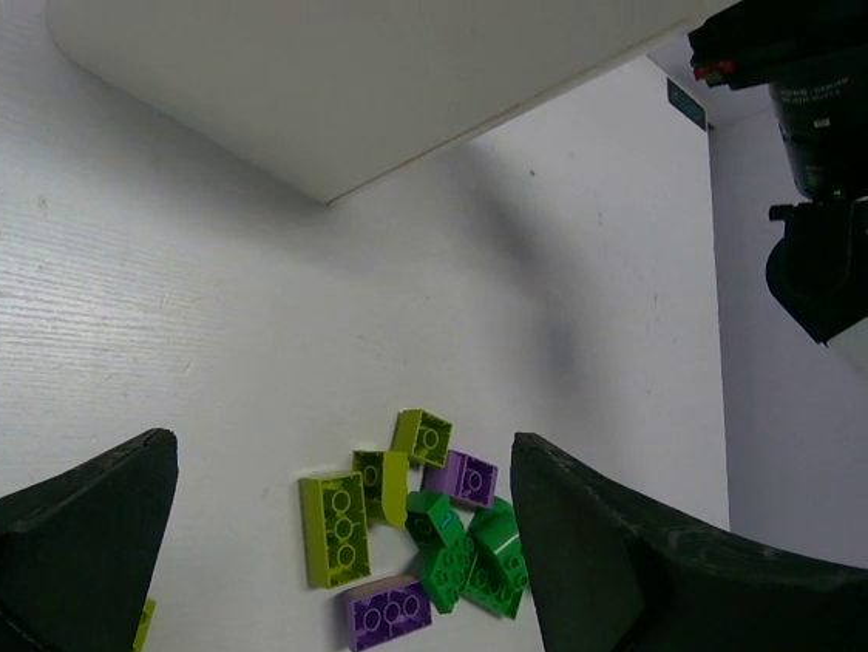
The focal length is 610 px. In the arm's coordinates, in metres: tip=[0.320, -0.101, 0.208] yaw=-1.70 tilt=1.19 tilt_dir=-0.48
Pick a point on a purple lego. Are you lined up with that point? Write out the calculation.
Purple lego: at (389, 609)
Where the gripper would land, going straight down: (99, 462)
Error right in the image ≈ 0.178 m
Error up in the image ≈ -0.088 m
Image right, in the arm's axes = (cos(yaw), sin(yaw)) = (cos(-1.70), sin(-1.70)) = (-0.129, -0.992)
Image up, in the arm's axes = (-sin(yaw), cos(yaw)) = (0.992, -0.129)
Move = error right × image right + error up × image up = 0.178 × (-0.129, -0.992) + (-0.088) × (0.992, -0.129) = (-0.110, -0.165) m
Target = tip + move = (0.320, -0.101) + (-0.110, -0.165) = (0.210, -0.266) m
Distance to move = √((-0.110)² + (-0.165)²) = 0.198 m
Lined up (within 0.02 m)? 0.198 ≥ 0.02, so no
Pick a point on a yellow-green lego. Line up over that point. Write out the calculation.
Yellow-green lego: at (334, 510)
Where the gripper would land, going straight down: (99, 462)
Error right in the image ≈ 0.129 m
Error up in the image ≈ -0.026 m
Image right, in the arm's axes = (cos(yaw), sin(yaw)) = (cos(-1.70), sin(-1.70)) = (-0.129, -0.992)
Image up, in the arm's axes = (-sin(yaw), cos(yaw)) = (0.992, -0.129)
Move = error right × image right + error up × image up = 0.129 × (-0.129, -0.992) + (-0.026) × (0.992, -0.129) = (-0.042, -0.125) m
Target = tip + move = (0.320, -0.101) + (-0.042, -0.125) = (0.278, -0.226) m
Distance to move = √((-0.042)² + (-0.125)²) = 0.132 m
Lined up before moving (within 0.02 m)? 0.132 ≥ 0.02, so no
